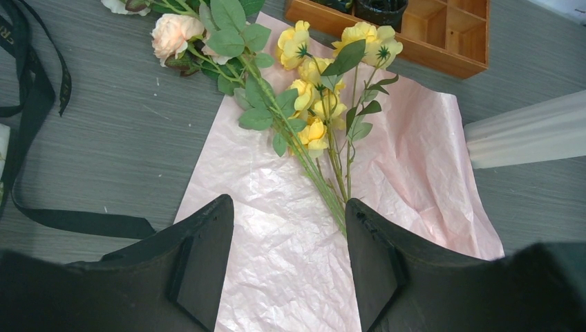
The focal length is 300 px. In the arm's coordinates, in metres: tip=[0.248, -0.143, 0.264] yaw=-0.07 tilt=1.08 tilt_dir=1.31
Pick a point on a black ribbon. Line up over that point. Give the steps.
Black ribbon: at (98, 224)
Where the gripper would land: (224, 214)
Offset right in the picture ≈ -0.140 m
Offset up in the picture ≈ -0.012 m
Picture right, in the arm's axes = (cos(yaw), sin(yaw)) = (cos(-0.07), sin(-0.07)) = (0.998, -0.070)
Picture up, in the arm's axes = (-sin(yaw), cos(yaw)) = (0.070, 0.998)
Move = offset right * picture right + offset up * picture up = -0.140 * (0.998, -0.070) + (-0.012) * (0.070, 0.998) = (-0.141, -0.002) m
Target = tip + move = (0.248, -0.143) + (-0.141, -0.002) = (0.107, -0.145) m
Length of the move = sqrt((-0.141)^2 + (-0.002)^2) = 0.141 m
Lined up before moving (within 0.02 m)? 0.141 >= 0.02, so no
